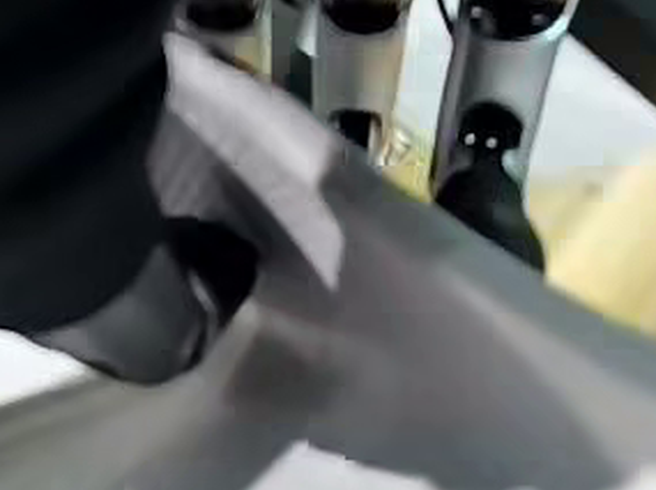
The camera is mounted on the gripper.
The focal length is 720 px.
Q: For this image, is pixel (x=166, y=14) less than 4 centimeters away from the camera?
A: no
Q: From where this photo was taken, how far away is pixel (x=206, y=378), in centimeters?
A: 11.9
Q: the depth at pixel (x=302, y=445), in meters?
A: 0.108
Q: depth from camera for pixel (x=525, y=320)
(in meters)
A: 0.100
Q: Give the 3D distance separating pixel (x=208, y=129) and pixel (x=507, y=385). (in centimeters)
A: 5.7
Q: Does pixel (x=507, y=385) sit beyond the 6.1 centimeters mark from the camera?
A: yes
